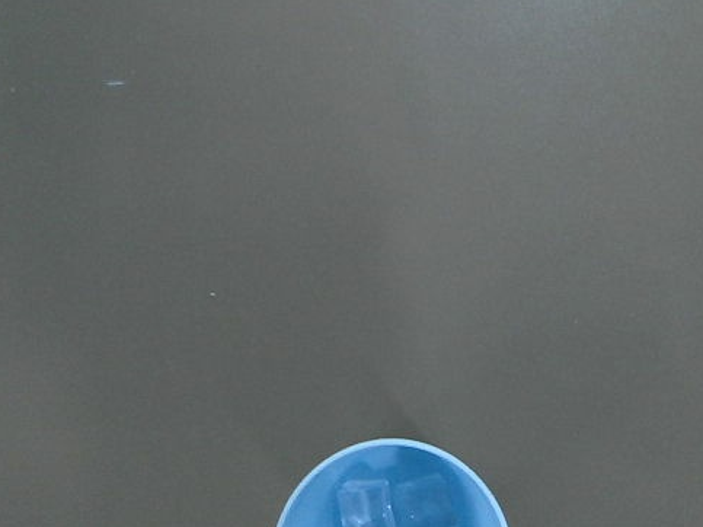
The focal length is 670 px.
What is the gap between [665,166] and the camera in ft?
0.993

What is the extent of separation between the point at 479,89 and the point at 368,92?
53mm

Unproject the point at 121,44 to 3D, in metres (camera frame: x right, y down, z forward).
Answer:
(-0.113, -0.108, 0.337)

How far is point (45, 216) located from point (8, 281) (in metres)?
0.035

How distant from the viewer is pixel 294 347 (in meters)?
0.307

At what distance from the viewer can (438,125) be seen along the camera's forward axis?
1.035ft

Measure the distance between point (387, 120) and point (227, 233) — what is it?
9.2 cm

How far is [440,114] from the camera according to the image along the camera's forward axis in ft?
1.038

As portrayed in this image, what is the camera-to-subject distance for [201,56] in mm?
332

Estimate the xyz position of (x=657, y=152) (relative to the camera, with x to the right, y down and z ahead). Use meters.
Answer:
(0.141, -0.051, 0.304)

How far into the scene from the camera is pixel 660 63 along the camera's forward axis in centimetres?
31.0

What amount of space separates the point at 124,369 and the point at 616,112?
25.6 cm

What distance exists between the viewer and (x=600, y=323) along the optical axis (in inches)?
11.63

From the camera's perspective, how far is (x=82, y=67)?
337 millimetres

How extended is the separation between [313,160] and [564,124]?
118mm

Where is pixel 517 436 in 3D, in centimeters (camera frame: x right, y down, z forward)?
(7.3, 7.6, 29.2)

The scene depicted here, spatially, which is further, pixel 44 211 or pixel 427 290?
pixel 44 211

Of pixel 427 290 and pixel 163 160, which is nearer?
pixel 427 290

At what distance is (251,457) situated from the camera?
0.989 ft

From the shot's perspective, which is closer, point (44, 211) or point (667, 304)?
point (667, 304)

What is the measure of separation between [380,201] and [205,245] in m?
0.084
